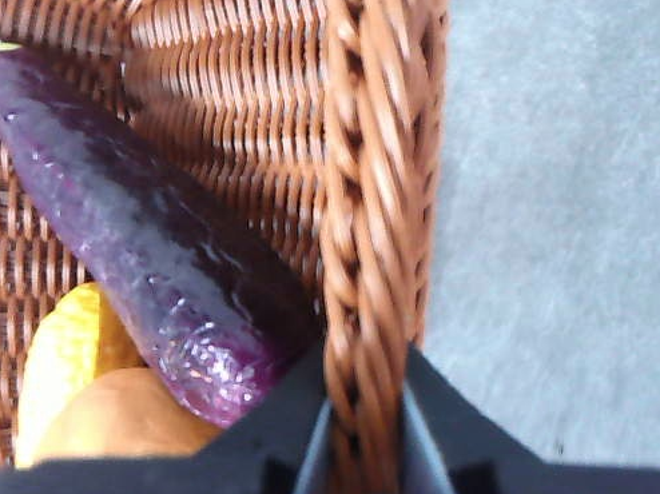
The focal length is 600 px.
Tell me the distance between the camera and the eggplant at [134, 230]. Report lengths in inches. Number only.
6.3
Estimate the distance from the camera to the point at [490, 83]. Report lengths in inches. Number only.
9.3
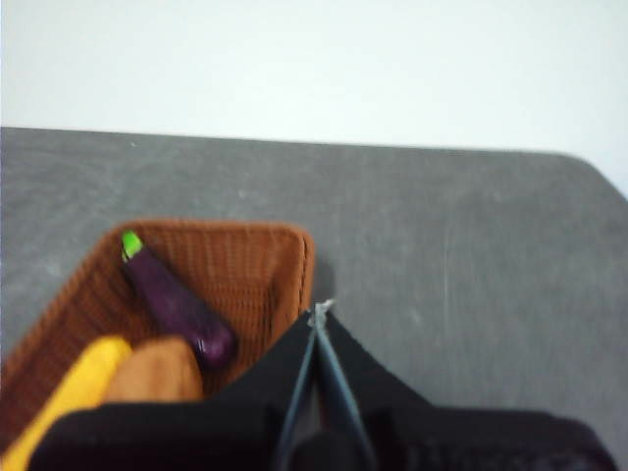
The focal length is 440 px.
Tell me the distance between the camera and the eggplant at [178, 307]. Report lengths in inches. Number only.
13.8
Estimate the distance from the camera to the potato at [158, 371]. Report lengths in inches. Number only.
11.1
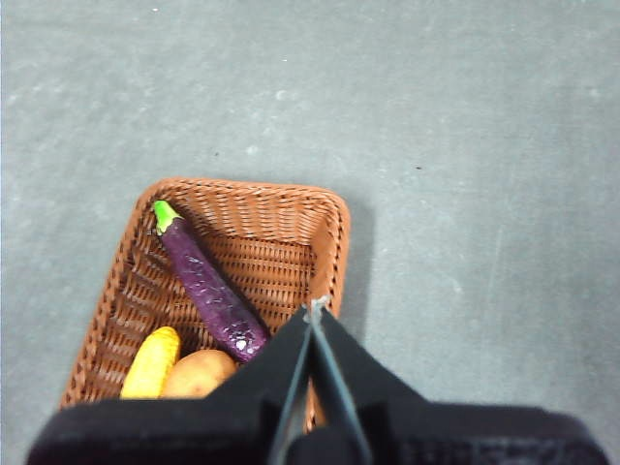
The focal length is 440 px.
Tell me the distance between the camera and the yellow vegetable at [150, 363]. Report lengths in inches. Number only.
13.4
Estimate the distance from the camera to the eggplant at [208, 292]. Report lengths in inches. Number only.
14.2
